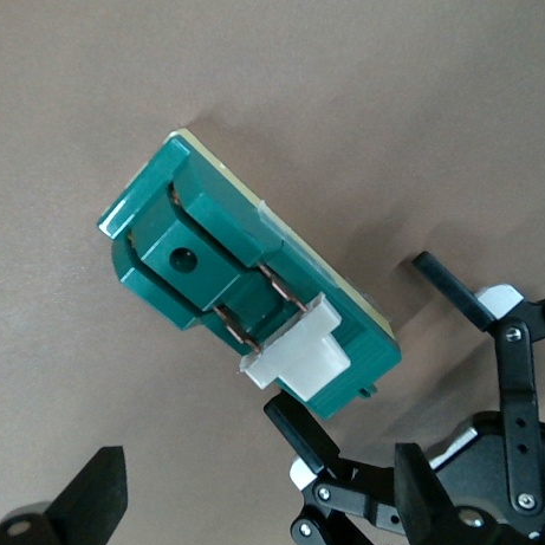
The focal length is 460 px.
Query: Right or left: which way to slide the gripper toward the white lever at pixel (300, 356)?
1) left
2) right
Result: 2)
